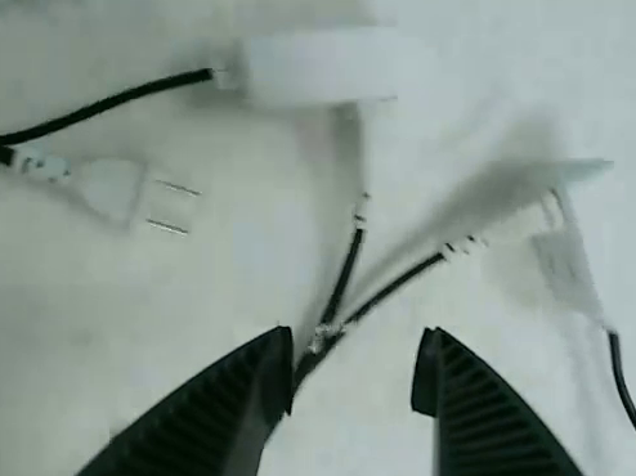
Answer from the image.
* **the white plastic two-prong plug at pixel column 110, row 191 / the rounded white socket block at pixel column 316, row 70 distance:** 3.0 inches
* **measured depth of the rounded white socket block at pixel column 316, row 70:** 7.5 inches
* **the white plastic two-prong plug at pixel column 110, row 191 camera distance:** 7.2 inches
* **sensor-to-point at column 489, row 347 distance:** 8.3 inches
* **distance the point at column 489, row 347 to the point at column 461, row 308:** 0.7 inches
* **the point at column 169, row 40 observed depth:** 7.2 inches
